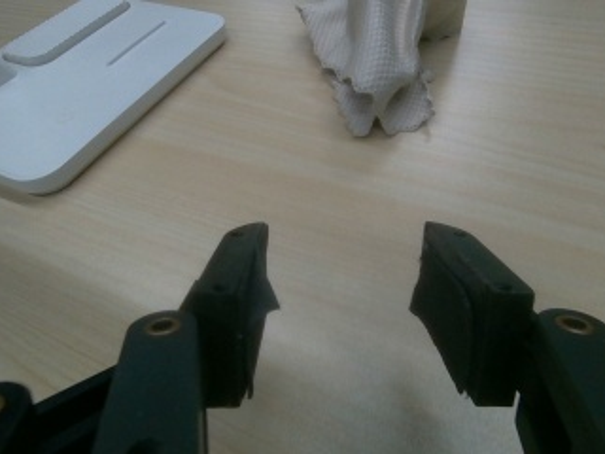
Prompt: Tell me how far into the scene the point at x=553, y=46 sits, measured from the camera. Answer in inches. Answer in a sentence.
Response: Relative to the camera, the point at x=553, y=46 sits at a depth of 9.3 inches.

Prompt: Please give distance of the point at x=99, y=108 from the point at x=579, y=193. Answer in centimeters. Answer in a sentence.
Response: A string stretched from the point at x=99, y=108 to the point at x=579, y=193 would measure 23.0 centimeters.

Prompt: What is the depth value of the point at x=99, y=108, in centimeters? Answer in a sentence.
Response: Relative to the camera, the point at x=99, y=108 sits at a depth of 21.5 centimeters.

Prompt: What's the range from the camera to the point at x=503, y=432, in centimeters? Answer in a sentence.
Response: Looking through the camera, the point at x=503, y=432 is about 11.5 centimeters away.

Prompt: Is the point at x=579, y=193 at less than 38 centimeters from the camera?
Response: Yes.

